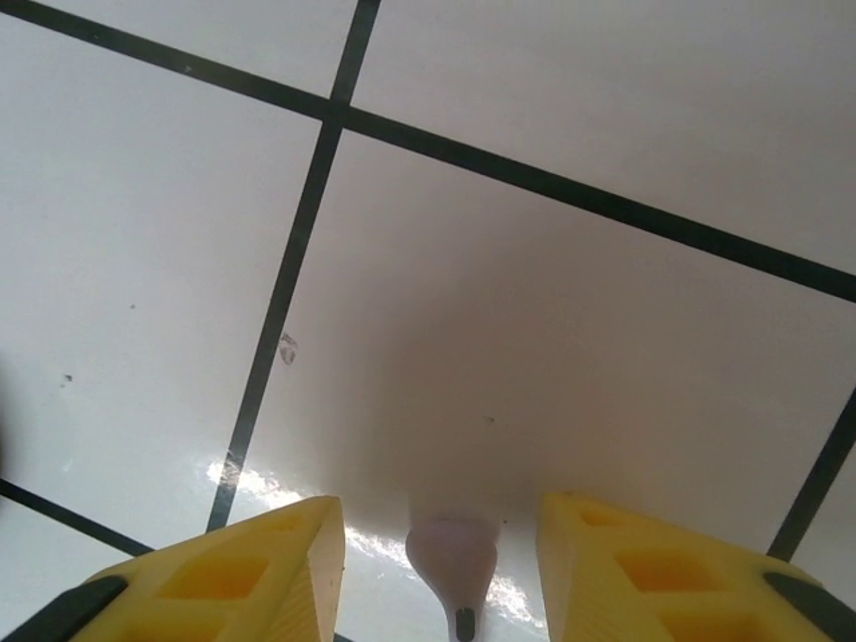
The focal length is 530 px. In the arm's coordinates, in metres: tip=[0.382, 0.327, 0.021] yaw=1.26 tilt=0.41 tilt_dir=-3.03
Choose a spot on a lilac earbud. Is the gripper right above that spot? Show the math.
Lilac earbud: at (454, 559)
Spot straight below the gripper: (445, 503)
Error right in the image ≈ 0.002 m
Error up in the image ≈ -0.010 m
Image right, in the arm's axes = (cos(yaw), sin(yaw)) = (cos(1.26), sin(1.26)) = (0.306, 0.952)
Image up, in the arm's axes = (-sin(yaw), cos(yaw)) = (-0.952, 0.306)
Move = error right × image right + error up × image up = 0.002 × (0.306, 0.952) + (-0.010) × (-0.952, 0.306) = (0.010, -0.001) m
Target = tip + move = (0.382, 0.327) + (0.010, -0.001) = (0.392, 0.326) m
Length of the move = √(0.010² + (-0.001)²) = 0.010 m
Lined up (within 0.02 m)? 0.010 < 0.02, so yes
